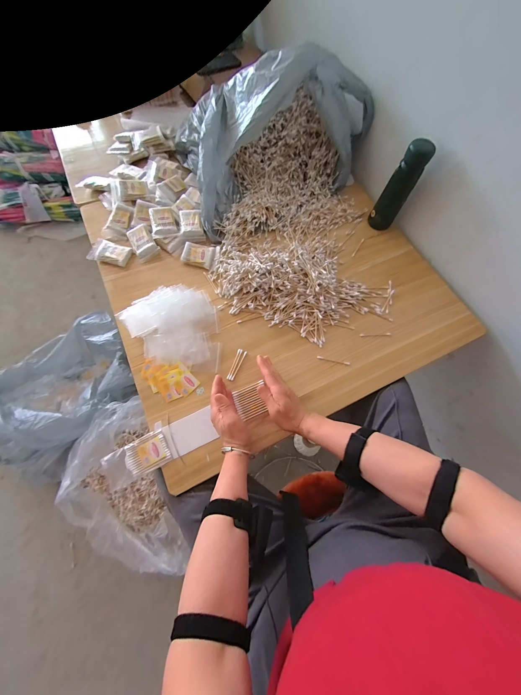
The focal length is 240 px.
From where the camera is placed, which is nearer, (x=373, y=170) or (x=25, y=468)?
(x=373, y=170)

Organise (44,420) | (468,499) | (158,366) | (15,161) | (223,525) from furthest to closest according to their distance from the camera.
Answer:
1. (15,161)
2. (44,420)
3. (158,366)
4. (223,525)
5. (468,499)

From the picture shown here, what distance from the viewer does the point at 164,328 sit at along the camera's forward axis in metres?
0.502

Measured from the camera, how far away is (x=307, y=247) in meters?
0.600

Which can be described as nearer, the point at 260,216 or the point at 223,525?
the point at 223,525

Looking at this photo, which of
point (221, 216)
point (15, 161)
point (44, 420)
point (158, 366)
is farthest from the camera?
point (15, 161)

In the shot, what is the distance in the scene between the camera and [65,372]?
103.0 centimetres

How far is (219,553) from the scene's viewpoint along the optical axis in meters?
0.287

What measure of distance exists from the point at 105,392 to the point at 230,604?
783 mm

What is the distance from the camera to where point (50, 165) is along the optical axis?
114.8 centimetres

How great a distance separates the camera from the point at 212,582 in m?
0.266

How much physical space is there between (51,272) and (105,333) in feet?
2.771

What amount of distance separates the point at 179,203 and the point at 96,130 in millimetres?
775

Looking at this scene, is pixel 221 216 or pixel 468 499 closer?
pixel 468 499

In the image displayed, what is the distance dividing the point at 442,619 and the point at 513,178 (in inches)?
26.87

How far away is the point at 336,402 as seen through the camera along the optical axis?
51.2 centimetres

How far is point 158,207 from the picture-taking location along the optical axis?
0.608 m

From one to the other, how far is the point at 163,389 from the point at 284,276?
1.162ft

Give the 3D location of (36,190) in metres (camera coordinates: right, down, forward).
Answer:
(-1.082, -0.755, 1.169)

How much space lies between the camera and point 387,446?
0.326m

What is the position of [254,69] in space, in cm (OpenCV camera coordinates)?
(-1.3, -65.3, 57.0)

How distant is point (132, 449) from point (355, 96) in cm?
90.7

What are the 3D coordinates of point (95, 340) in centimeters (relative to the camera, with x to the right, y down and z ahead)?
(-58.2, -2.4, 85.3)
